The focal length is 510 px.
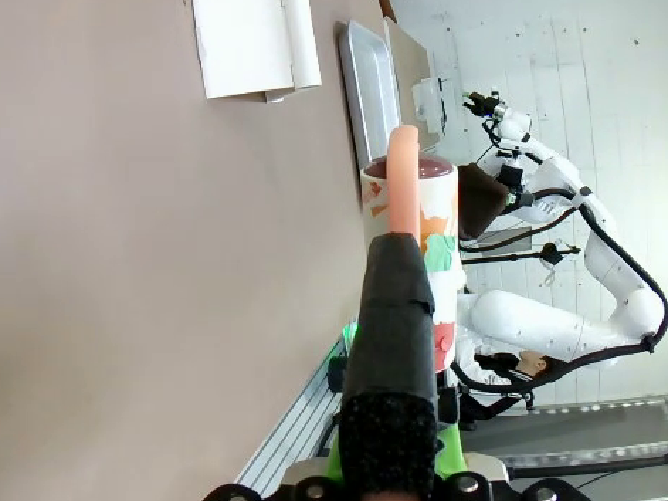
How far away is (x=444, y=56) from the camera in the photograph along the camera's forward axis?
12.311 ft

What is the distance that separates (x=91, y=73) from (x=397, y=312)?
0.298 m

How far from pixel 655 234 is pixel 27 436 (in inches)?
162.43

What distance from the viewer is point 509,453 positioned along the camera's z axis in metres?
3.629

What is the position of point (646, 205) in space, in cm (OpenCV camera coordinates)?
(235.8, -35.5, 340.2)

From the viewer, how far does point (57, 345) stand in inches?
10.84

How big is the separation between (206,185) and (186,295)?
0.334 feet

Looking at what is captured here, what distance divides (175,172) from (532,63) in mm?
3750

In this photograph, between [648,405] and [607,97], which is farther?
[648,405]

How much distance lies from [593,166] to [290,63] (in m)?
3.665

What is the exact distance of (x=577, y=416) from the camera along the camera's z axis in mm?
3845

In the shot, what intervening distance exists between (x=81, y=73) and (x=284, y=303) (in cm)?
34.4

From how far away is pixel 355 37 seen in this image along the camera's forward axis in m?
0.914

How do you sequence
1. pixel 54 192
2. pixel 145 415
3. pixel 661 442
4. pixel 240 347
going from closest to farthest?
pixel 54 192
pixel 145 415
pixel 240 347
pixel 661 442

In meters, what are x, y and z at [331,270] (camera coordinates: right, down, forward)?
(-0.004, 0.028, 0.727)

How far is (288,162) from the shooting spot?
61.8 cm

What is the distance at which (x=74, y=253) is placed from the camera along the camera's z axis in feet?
0.973

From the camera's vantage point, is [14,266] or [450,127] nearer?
[14,266]

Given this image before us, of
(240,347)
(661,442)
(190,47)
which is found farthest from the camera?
(661,442)

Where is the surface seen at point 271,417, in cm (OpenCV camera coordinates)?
(-6.6, 17.5, 51.8)

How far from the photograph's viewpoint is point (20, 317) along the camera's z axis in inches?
9.90

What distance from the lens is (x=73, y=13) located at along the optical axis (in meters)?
0.293

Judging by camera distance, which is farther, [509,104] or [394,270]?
[509,104]
